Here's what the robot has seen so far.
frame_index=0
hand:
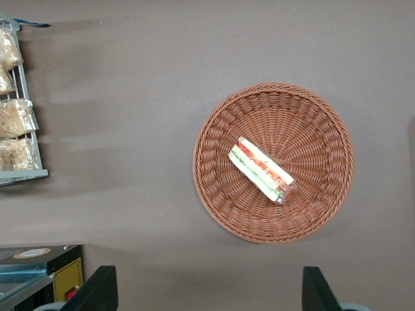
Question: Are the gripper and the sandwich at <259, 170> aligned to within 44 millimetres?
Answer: No

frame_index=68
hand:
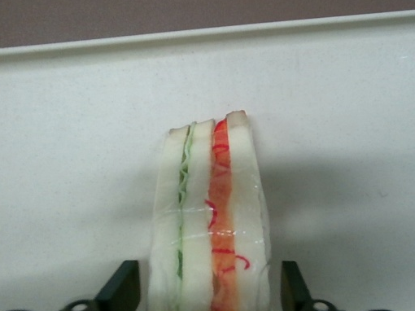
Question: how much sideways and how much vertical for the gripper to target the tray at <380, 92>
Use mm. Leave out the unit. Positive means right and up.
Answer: 101, 94

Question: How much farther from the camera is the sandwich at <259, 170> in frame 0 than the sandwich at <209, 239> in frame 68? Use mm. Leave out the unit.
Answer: 439

